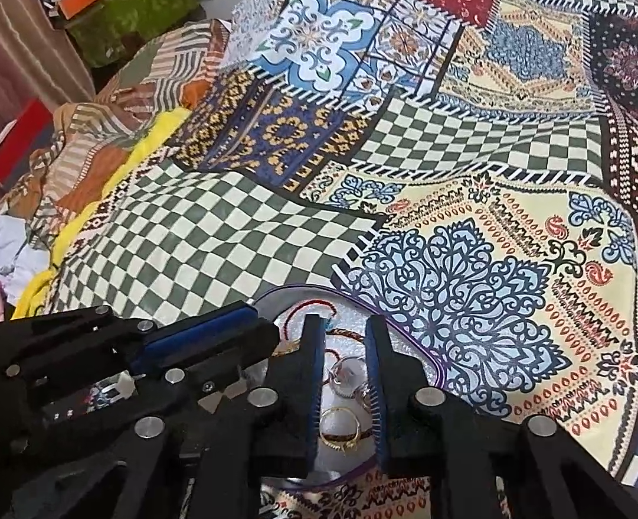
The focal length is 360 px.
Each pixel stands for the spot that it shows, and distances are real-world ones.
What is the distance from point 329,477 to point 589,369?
0.413 feet

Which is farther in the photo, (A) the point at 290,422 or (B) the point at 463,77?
(B) the point at 463,77

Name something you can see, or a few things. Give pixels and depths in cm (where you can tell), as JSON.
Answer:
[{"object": "clear-stone ring", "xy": [347, 373]}, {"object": "red cord bracelet", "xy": [306, 311]}, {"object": "patchwork-print bedspread", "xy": [498, 178], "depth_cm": 21.7}, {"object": "gold ring", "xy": [342, 429]}]

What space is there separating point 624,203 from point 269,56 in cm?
34.4

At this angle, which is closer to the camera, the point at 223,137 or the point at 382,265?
the point at 382,265

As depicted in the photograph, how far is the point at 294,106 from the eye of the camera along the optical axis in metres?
0.34

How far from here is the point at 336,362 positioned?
0.544 feet

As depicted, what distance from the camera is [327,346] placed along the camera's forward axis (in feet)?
0.56

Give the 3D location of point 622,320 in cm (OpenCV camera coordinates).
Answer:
(14.6, 3.3, 12.9)

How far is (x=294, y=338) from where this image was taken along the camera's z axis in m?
0.18

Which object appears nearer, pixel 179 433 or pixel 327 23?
pixel 179 433

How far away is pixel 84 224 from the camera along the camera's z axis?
13.23 inches

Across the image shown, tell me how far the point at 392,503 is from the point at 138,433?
0.399ft

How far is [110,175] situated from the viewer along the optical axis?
0.58 metres

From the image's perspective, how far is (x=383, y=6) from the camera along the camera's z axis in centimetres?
33.4

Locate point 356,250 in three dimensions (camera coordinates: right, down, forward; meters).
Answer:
(0.022, -0.005, 0.215)

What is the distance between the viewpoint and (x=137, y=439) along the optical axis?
64 millimetres

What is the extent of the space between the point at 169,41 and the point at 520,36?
0.85 meters
